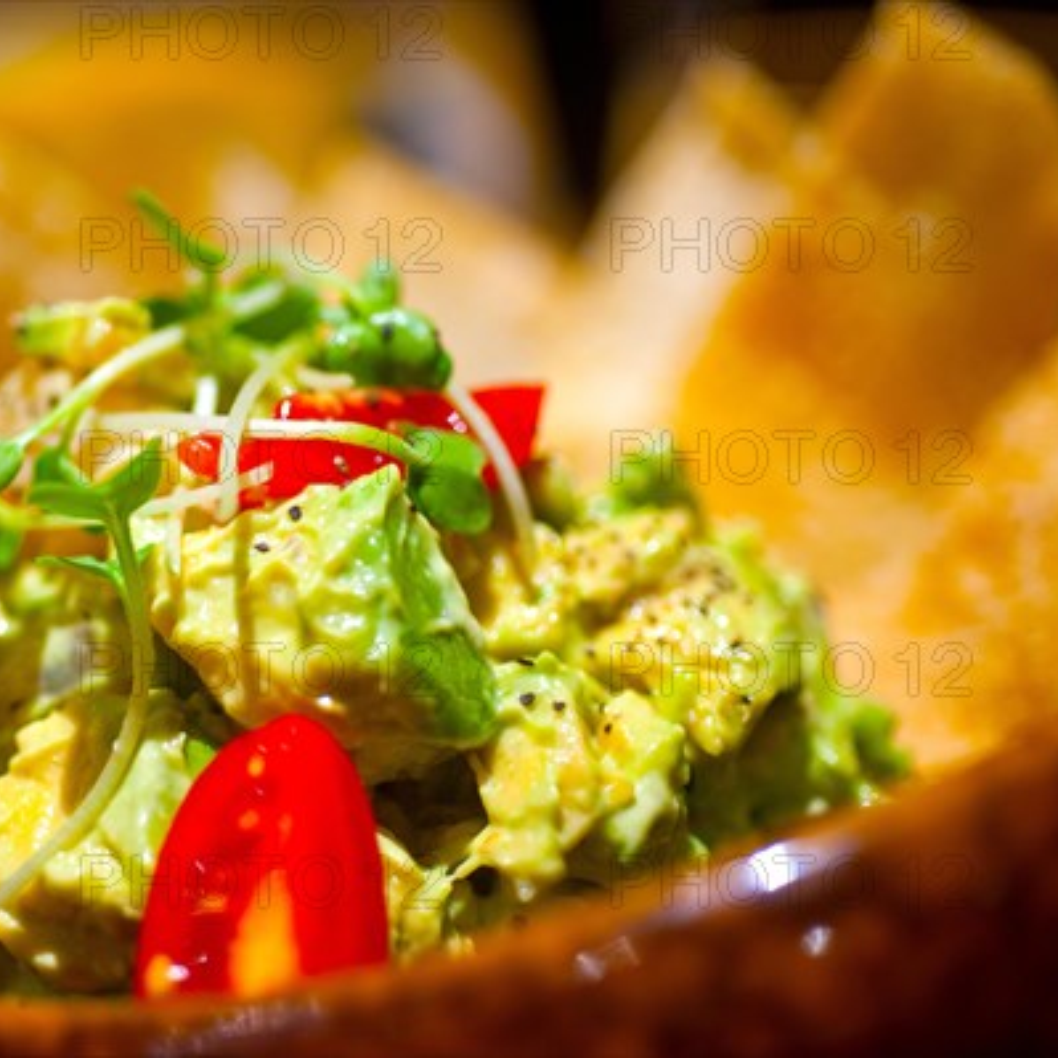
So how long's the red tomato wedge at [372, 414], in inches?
Measured end to end, the red tomato wedge at [372, 414] is approximately 1.3 in.
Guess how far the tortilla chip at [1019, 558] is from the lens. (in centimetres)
Seen from the camera, the tortilla chip at [1019, 558] lies at a depth of 26.4 cm.
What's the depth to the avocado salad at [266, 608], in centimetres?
From where the picture was taken, the avocado salad at [266, 608] is about 20.8 cm away.
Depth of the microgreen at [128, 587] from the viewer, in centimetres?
The camera sees the microgreen at [128, 587] at a depth of 21.3 cm.
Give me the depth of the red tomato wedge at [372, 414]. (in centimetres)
The red tomato wedge at [372, 414] has a depth from the camera of 23.4 cm.
